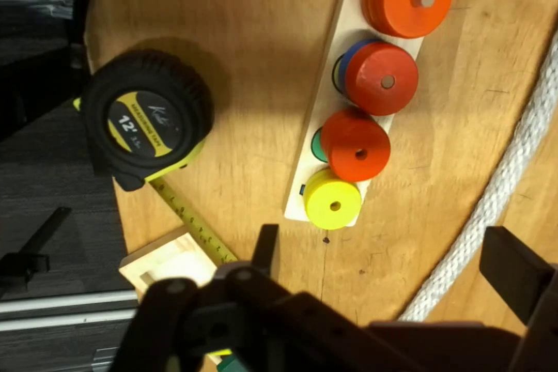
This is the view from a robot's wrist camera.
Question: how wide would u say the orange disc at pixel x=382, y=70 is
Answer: about 39 mm

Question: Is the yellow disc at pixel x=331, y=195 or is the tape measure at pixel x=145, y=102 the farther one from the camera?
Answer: the yellow disc

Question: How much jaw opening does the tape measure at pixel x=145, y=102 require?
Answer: about 66 mm

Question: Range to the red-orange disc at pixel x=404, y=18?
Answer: about 190 mm

